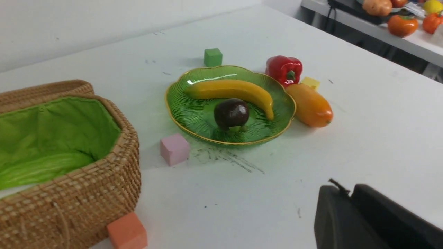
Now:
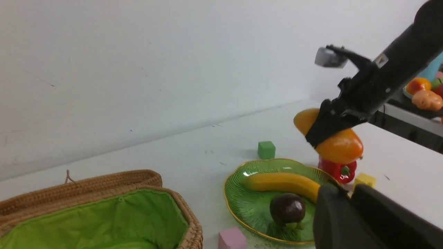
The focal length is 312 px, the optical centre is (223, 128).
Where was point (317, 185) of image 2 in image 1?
[263, 90]
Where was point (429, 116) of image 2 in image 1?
[377, 22]
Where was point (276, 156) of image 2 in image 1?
[223, 64]
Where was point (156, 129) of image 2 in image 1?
[87, 37]
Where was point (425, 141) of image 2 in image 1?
[371, 47]
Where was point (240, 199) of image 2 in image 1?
[184, 107]
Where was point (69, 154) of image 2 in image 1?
out of view
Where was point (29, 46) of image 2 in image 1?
out of view
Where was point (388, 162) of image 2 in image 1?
[334, 67]
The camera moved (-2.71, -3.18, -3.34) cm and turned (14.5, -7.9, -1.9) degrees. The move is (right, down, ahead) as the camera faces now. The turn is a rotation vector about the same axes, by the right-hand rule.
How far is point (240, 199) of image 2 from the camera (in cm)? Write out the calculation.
Match in image 1: (184, 107)
Lens distortion: small
With the camera's turn undone = (184, 107) rotated by (-14.5, 7.9, 1.9) degrees = (227, 186)
Shift in x = 227 - 240 = -13 px
Pixels from centre = 227 - 223 = 4 px
Depth = (focal length * move right - pixels from centre * move ahead) / shift = (312 * (-2.71) - 4 * (-3.34)) / (-13) = (-845.52 - (-13.36)) / (-13) = -832.16 / (-13) = 64.0 cm
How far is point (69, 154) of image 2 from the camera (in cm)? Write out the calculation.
Match in image 1: out of view, so can't triangulate
Depth by eye ~ 75.9 cm
